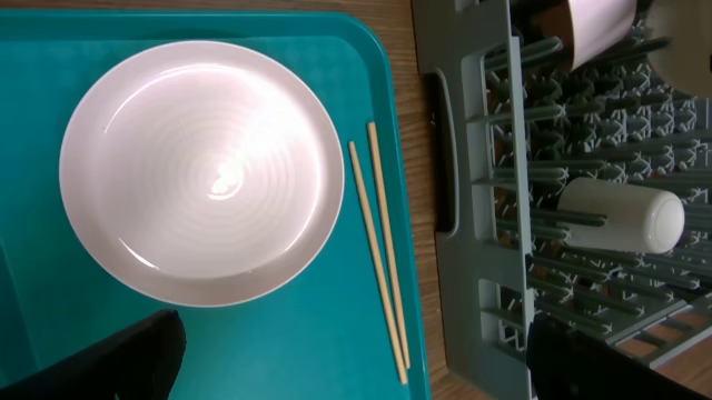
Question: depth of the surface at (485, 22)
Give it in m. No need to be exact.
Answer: 0.27 m

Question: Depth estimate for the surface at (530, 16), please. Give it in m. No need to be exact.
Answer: 0.30 m

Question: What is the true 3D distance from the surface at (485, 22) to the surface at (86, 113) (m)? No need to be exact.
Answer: 0.28 m

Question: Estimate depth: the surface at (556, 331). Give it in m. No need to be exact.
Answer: 0.08 m

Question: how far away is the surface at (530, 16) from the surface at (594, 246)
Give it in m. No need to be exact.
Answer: 0.23 m

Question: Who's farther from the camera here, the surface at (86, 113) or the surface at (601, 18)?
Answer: The surface at (601, 18)

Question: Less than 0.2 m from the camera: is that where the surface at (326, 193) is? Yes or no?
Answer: No

